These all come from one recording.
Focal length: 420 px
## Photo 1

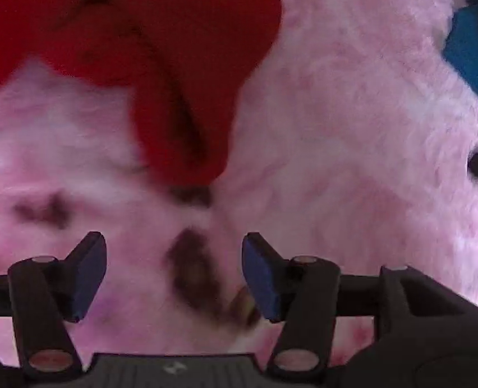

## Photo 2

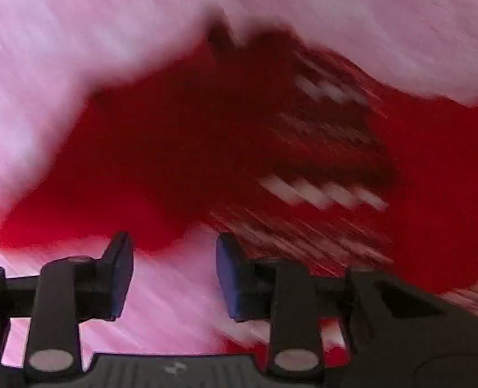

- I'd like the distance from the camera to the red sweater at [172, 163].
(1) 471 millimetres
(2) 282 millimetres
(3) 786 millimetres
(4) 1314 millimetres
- (2) 282 millimetres
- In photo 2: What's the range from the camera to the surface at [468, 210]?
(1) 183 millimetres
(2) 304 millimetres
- (2) 304 millimetres
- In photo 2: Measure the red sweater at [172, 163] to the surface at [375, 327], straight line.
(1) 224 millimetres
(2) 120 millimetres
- (1) 224 millimetres
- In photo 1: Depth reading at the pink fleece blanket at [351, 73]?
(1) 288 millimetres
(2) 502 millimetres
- (1) 288 millimetres
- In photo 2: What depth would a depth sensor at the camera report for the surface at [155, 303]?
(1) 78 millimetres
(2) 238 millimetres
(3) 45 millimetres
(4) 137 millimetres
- (2) 238 millimetres
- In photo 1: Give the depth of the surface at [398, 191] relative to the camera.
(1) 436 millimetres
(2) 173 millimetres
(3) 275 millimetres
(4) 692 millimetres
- (3) 275 millimetres
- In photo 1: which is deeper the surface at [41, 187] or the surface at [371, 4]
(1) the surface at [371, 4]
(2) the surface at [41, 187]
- (1) the surface at [371, 4]
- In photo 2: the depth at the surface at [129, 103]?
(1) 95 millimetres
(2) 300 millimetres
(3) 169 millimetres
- (2) 300 millimetres
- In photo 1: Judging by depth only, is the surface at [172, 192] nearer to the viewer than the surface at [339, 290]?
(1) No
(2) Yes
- (1) No
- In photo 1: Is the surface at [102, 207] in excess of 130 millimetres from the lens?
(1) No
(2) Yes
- (2) Yes
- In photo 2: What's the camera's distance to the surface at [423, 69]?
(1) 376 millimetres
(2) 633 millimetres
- (1) 376 millimetres
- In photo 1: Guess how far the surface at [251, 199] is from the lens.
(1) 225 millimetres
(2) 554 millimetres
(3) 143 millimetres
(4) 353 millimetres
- (1) 225 millimetres
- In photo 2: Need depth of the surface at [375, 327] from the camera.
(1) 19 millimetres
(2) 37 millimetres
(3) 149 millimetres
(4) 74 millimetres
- (4) 74 millimetres
